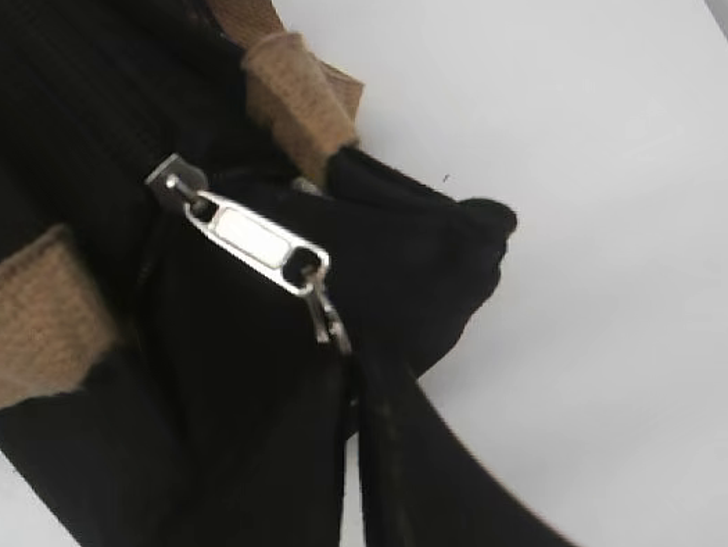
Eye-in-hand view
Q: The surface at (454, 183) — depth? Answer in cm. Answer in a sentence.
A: Its depth is about 31.1 cm.
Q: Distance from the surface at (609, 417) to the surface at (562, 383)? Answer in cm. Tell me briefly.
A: approx 2.5 cm
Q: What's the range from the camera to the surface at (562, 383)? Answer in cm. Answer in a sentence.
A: The camera is 30.2 cm from the surface at (562, 383).
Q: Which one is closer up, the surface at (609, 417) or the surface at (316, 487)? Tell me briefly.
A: Going with the surface at (316, 487).
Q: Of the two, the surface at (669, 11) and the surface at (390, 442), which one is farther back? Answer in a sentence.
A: I think the surface at (669, 11).
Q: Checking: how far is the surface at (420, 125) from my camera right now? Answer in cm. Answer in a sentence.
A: It's roughly 31.4 cm from the lens.
